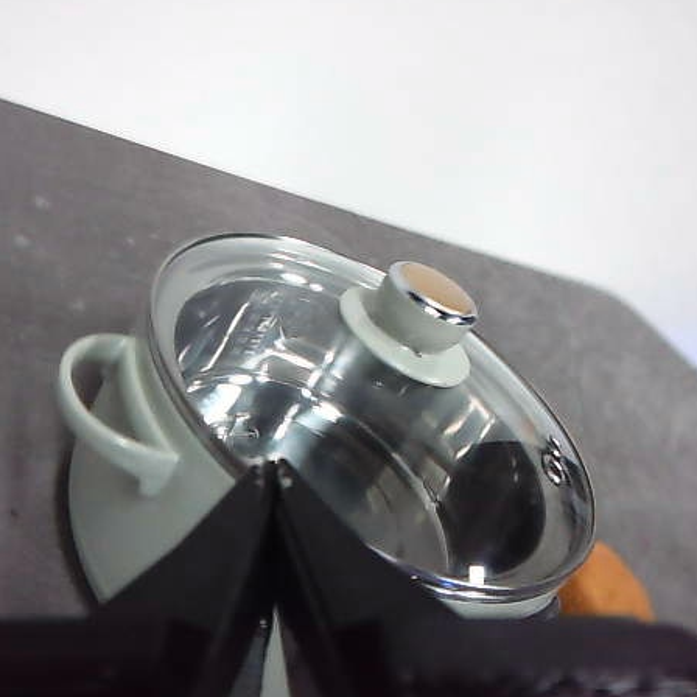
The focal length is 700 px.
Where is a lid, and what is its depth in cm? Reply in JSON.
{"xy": [302, 392], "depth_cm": 46.0}
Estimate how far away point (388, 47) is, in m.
0.827
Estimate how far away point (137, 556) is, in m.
0.292
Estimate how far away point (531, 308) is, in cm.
95.4
